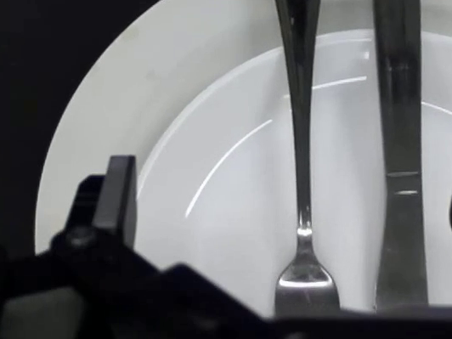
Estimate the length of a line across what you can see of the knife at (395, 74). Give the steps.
Actual span ≈ 1.5 cm
Opposite edges: (377, 75), (420, 74)
Span in pixels = √((420 − 377)² + (75 − 74)²) = 43 px
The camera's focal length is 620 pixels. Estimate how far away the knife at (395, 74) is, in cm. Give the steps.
Distance from the camera = focal length × actual span ÷ span in pixels = 620 × 1.5 ÷ 43 = 21.6 cm
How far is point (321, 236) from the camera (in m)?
0.253
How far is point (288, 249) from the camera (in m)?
0.256
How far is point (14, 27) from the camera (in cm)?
26.8
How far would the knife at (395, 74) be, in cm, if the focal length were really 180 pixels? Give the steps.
Distance from the camera = focal length × actual span ÷ span in pixels = 180 × 1.5 ÷ 43 = 6.3 cm
